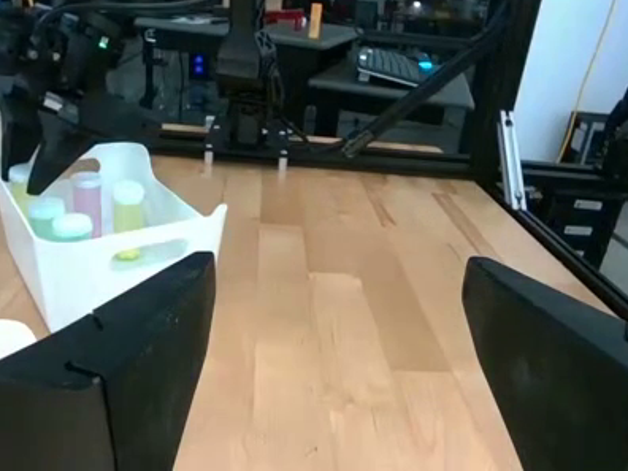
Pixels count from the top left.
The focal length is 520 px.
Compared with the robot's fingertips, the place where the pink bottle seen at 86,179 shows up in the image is higher.
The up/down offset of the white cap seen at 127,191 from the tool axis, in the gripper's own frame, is 9.4 centimetres down.
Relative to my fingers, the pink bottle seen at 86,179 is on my left.
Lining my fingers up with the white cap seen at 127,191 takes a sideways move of 15.5 centimetres to the left.
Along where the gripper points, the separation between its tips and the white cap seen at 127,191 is 31.4 centimetres.
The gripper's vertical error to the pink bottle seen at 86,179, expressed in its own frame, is 9.3 centimetres down.
